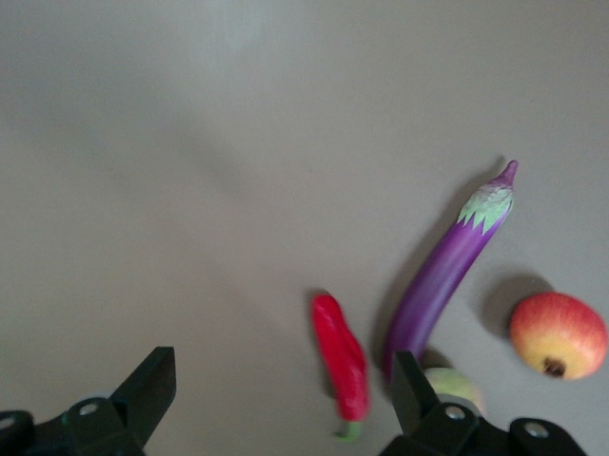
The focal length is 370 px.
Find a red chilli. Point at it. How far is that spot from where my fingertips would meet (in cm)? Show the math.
Where the fingertips would meet: pixel (284, 371), depth ~ 16.4 cm
Red chilli: pixel (341, 351), depth ~ 36.9 cm
Forward = object depth - fingertip depth = 36.9 - 16.4 = 20.5 cm
Right of the fingertips ~ 4.4 cm
Down from the fingertips ~ 5.7 cm
Total distance = sqrt(forward**2 + right**2 + down**2) = sqrt(20.5**2 + 4.4**2 + 5.7**2) = 21.7 cm
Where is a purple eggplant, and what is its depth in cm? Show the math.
Location: (439, 277)
Opposite edges: (384, 370), (513, 160)
Size in the image = sqrt((513 - 384)**2 + (370 - 160)**2) = 246 px
Real size ~ 24.7 cm
Depth = focal length * real size / size in the image = 370 * 24.7 / 246 = 37.2 cm
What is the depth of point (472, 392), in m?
0.382
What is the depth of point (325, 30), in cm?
34.0
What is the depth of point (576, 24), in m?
0.339
